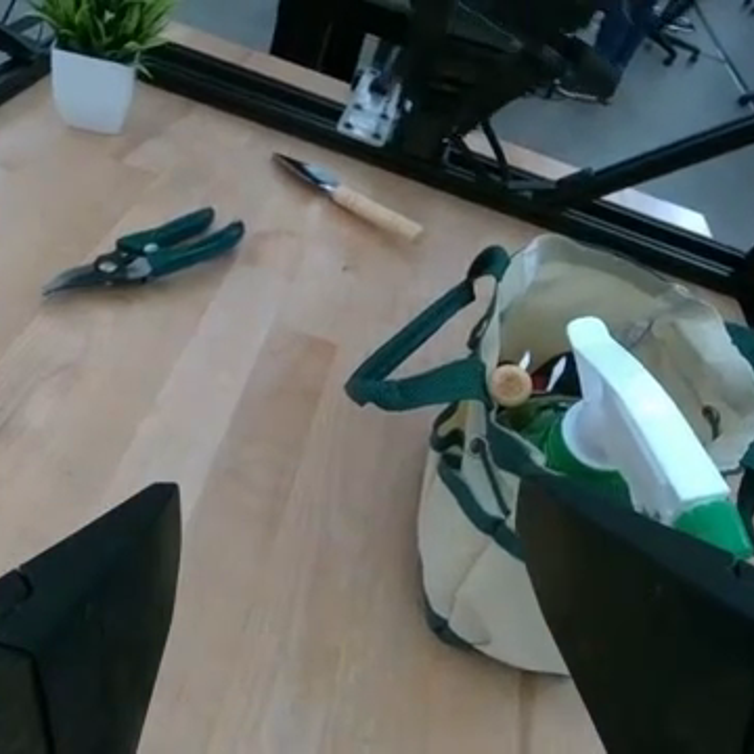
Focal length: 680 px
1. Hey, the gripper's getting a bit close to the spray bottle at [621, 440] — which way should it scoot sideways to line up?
Right
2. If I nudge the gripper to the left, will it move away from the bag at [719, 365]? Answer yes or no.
Yes
